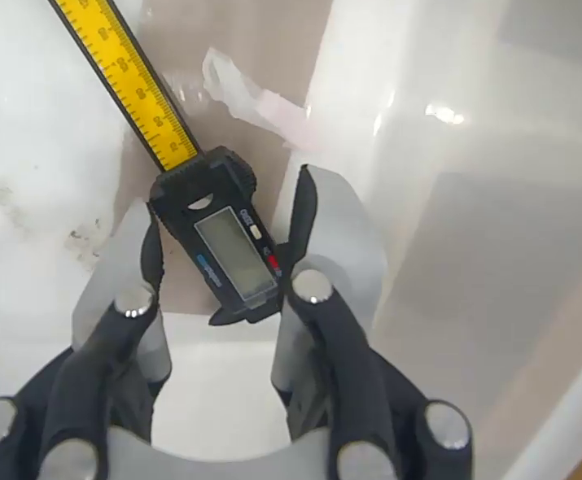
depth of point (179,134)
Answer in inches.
4.8 inches.
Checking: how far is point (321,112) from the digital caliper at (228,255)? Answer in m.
0.061 meters.
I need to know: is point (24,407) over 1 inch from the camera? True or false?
True.
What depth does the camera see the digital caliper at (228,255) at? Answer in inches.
5.5 inches.
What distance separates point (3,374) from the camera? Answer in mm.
164 millimeters.
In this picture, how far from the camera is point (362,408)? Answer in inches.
2.7 inches.
